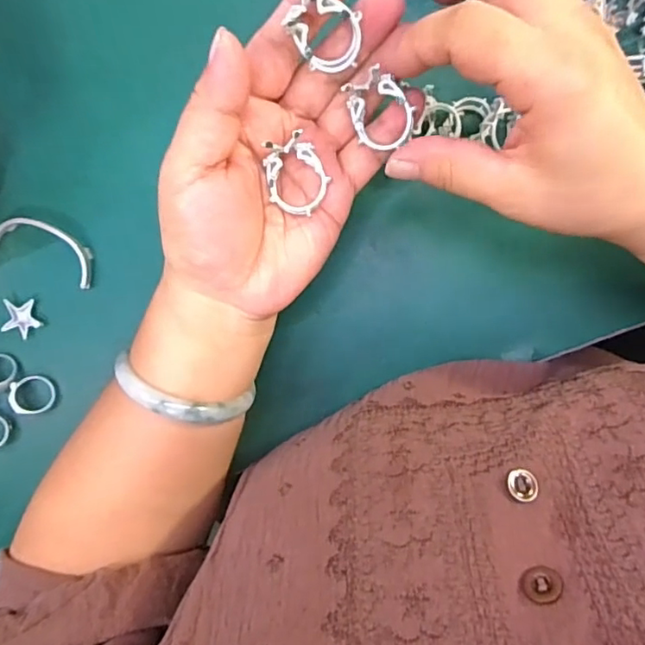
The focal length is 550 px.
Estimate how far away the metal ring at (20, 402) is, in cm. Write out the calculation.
Opposite edges: (7, 395), (57, 395)
Real size ≈ 3.0 cm
Size in the image = 57 − 7 = 50 px
Distance = focal length × real size ÷ size in the image = 550 × 3.0 ÷ 50 = 33.0 cm
